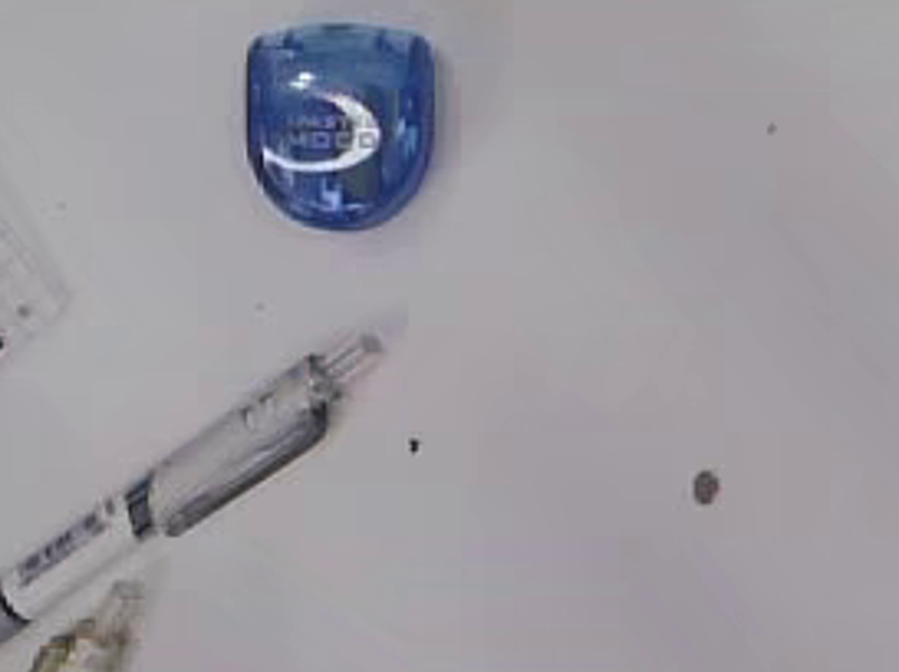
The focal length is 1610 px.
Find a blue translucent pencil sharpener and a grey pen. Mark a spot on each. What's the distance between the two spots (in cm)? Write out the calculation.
Blue translucent pencil sharpener: at (337, 90), depth ~ 31.4 cm
Grey pen: at (281, 420), depth ~ 33.2 cm
Gap in the image plane ~ 6.5 cm
Depth gap = 33.2 - 31.4 = 1.8 cm
Total distance = sqrt(gap in the image plane**2 + depth gap**2) = sqrt(6.5**2 + 1.8**2) = 6.7 cm
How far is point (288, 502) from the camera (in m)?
0.341
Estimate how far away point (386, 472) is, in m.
0.338
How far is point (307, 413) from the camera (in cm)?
33.1
